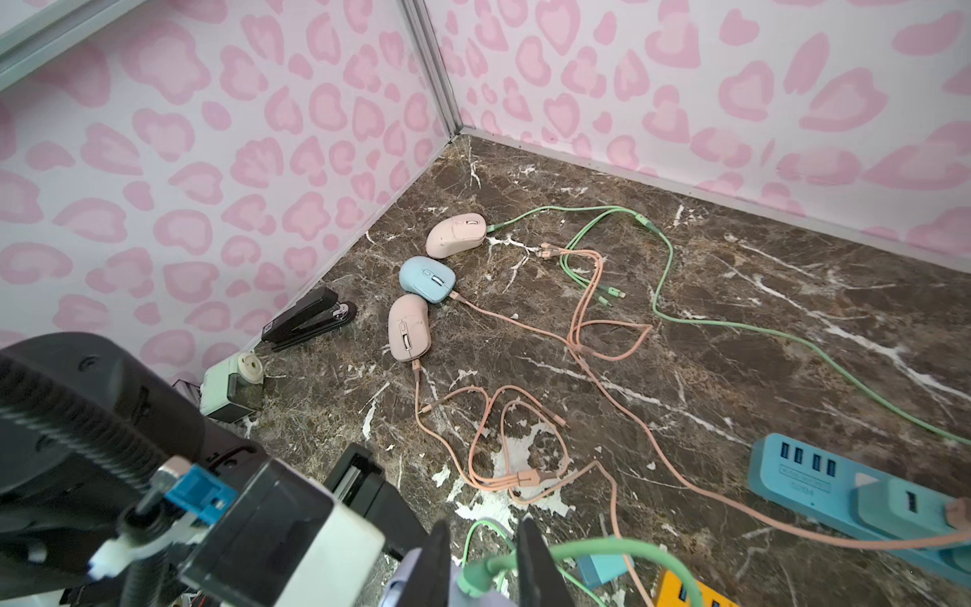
Input: Which is the more faraway one, the teal charging hub or the black stapler?
Output: black stapler
Input: Set the gripper width for the blue mouse at 426,278: how wide is it (inches)?
Output: 2.3
Input: How far are the black stapler at 310,320 and the pink mouse at 455,235 from each other (inches)?
Output: 11.2
